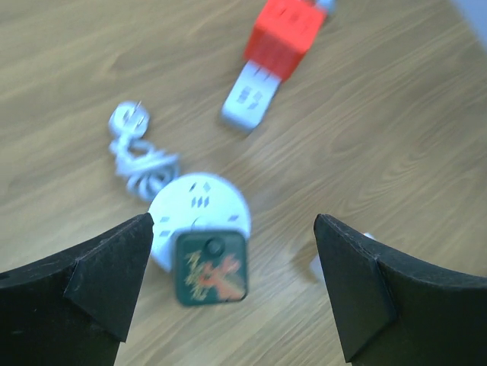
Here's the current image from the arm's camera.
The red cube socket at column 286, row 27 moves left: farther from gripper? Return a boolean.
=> false
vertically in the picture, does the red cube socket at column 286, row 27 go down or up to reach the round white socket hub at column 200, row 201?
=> down
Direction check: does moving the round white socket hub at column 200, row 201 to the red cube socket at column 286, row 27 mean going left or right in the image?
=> right
